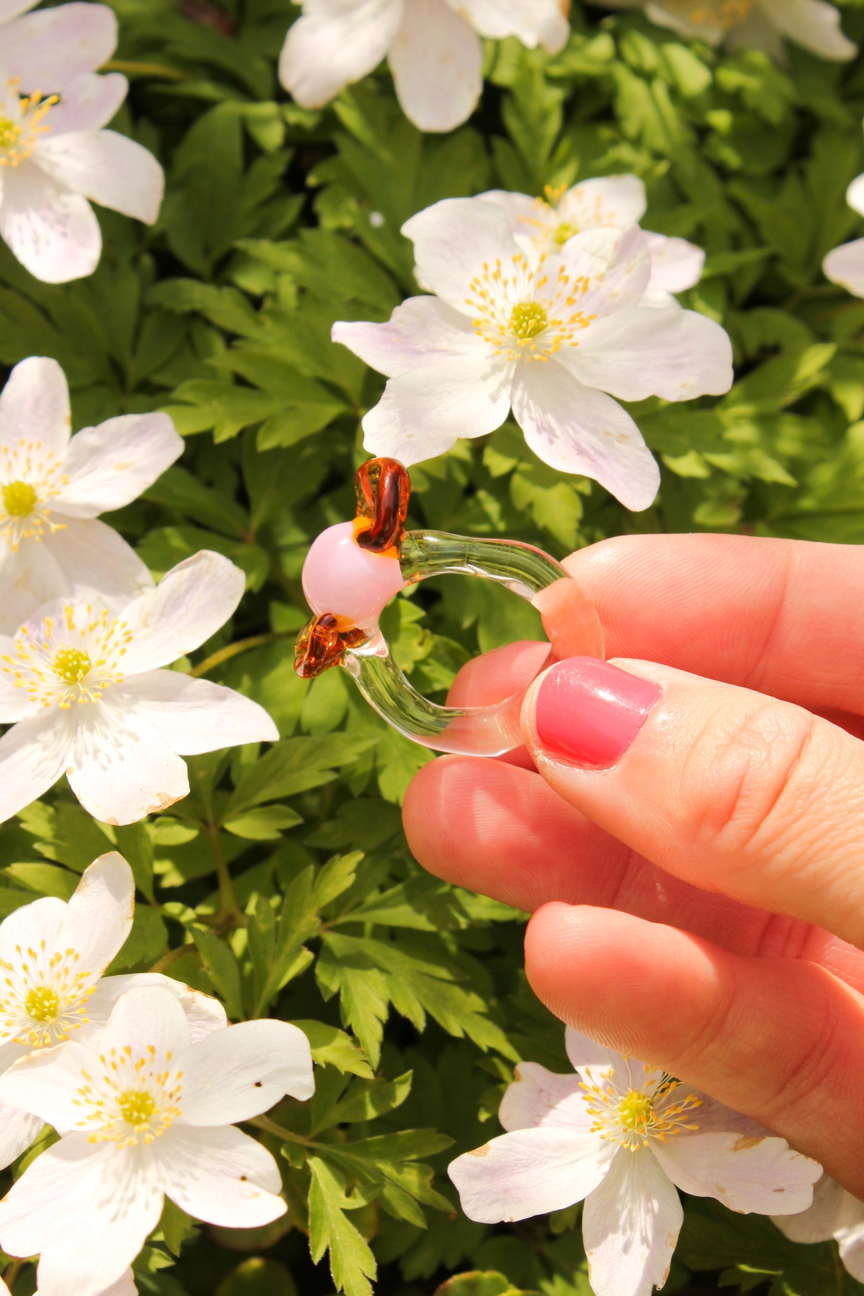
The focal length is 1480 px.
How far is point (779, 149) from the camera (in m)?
0.206
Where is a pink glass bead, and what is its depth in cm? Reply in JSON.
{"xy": [348, 578], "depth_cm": 13.0}
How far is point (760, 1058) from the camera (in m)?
0.144
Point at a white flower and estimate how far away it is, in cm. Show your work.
Position in the image: (531, 346)
Edge pixels: (337, 323), (729, 377)
Span in the image = √((729 − 337)² + (377 − 323)²) = 396 px
Real span ≈ 4.2 cm
Depth = focal length × real span ÷ span in the image = 1480 × 4.2 ÷ 396 = 15.7 cm
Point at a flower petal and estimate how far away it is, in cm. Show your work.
Position in the image: (652, 355)
Edge pixels: (556, 354), (730, 357)
Span in the image = √((730 − 556)² + (357 − 354)²) = 174 px
Real span ≈ 1.9 cm
Depth = focal length × real span ÷ span in the image = 1480 × 1.9 ÷ 174 = 16.2 cm
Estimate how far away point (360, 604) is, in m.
0.132
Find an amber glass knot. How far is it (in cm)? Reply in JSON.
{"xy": [381, 505], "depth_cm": 13.0}
